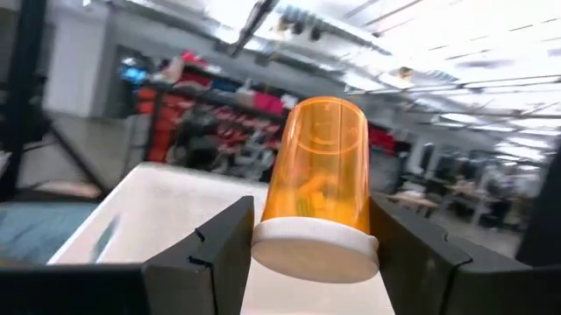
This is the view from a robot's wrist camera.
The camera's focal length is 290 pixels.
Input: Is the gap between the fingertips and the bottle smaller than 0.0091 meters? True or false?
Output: false
